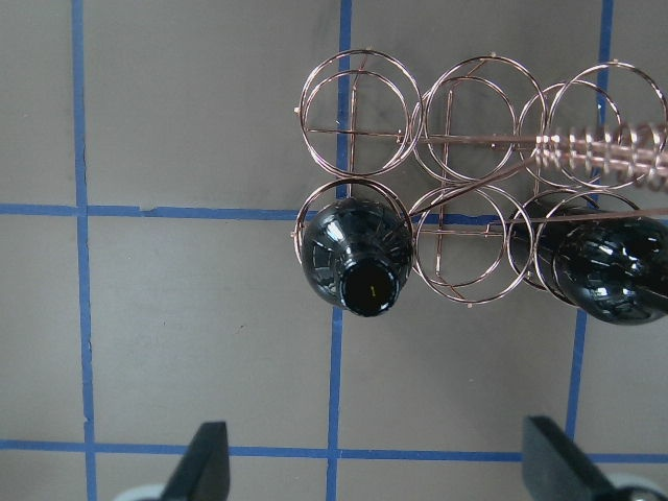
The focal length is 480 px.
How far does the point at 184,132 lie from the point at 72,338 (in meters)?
0.230

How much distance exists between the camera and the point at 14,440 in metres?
0.484

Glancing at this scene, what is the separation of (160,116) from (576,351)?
456mm

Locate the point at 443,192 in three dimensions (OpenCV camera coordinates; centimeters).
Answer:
(9.5, -5.0, 44.4)

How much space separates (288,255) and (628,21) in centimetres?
37.7

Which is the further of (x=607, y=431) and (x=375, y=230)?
(x=607, y=431)

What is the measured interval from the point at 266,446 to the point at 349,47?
39.3cm

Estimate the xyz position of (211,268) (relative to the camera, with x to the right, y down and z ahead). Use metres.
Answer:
(-0.124, 0.020, 0.462)

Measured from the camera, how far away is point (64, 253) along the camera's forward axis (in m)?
0.460

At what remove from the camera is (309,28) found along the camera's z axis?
1.423 feet

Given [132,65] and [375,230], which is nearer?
[375,230]

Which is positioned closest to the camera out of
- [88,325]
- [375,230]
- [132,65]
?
[375,230]

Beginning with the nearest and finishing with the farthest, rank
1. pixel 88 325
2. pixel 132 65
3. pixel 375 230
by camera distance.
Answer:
pixel 375 230, pixel 132 65, pixel 88 325

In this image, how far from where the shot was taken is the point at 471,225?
1.498 ft

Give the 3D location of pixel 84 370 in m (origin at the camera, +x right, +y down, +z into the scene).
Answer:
(-0.253, 0.121, 0.475)

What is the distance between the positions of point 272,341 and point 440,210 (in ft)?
0.673

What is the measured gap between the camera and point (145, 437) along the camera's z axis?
48.4 cm

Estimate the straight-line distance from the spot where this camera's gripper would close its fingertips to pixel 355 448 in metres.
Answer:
0.356

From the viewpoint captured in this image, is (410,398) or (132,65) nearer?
(132,65)

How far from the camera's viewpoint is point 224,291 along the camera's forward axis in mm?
465

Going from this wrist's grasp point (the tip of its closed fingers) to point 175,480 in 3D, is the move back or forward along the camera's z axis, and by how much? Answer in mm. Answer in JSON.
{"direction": "back", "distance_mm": 49}

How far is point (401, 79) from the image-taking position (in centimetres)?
43.9

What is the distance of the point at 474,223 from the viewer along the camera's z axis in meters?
0.456

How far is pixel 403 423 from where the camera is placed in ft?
1.581

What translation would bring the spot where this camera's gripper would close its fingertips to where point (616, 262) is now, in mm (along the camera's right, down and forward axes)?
(151, -51, 123)

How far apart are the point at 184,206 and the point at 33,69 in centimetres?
18.2

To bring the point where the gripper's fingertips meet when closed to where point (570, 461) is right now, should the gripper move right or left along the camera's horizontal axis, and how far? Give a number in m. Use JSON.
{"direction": "right", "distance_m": 0.045}
